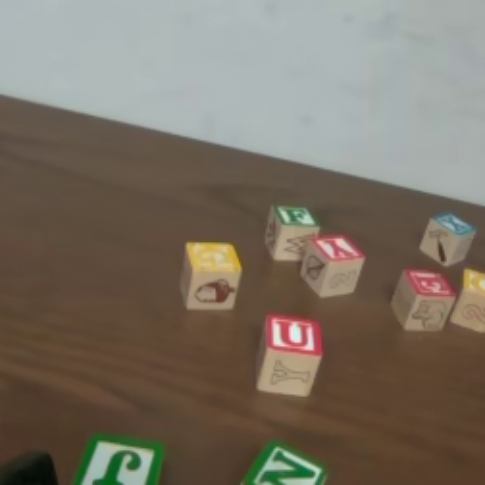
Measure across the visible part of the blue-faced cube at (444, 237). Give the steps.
True size ≈ 3.7 cm
Opposite edges: (427, 227), (467, 251)
Apparent size = √((467 - 427)² + (251 - 227)²) = 47 px
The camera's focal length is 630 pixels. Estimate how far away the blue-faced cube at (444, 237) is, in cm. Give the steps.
Distance = focal length · true size / apparent size = 630 · 3.7 / 47 = 49.6 cm
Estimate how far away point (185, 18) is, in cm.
54.7
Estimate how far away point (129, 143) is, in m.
0.558
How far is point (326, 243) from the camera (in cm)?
43.1
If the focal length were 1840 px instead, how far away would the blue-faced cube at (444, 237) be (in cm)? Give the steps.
Distance = focal length · true size / apparent size = 1840 · 3.7 / 47 = 144.9 cm
